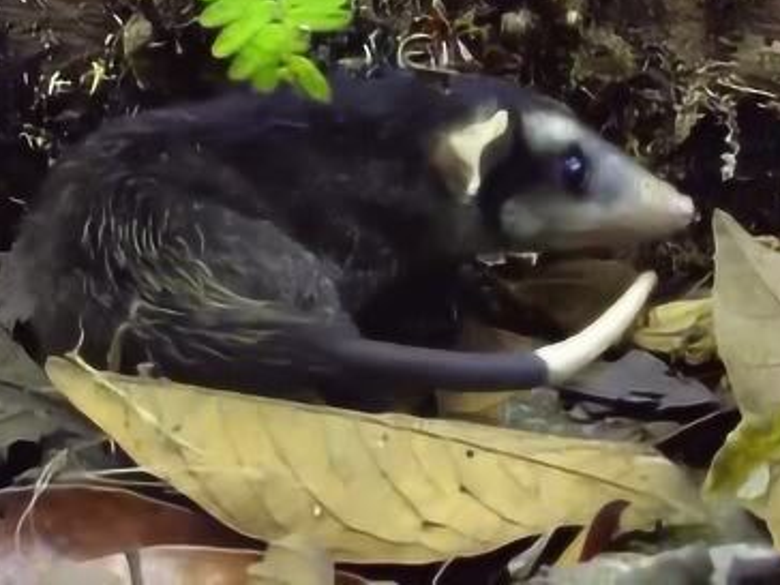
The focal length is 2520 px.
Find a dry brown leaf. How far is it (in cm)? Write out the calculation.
Position in the image: (367, 468)
Edges: (52, 378), (695, 513)
Size in the image = √((695 - 52)² + (513 - 378)²) = 657 px
Real size ≈ 27.1 cm
Depth = focal length · real size / size in the image = 2520 · 27.1 / 657 = 103.9 cm
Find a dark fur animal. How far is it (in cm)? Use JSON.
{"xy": [316, 230], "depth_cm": 105.6}
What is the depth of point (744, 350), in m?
1.046
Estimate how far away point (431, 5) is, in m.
1.071
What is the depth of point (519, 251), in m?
1.066
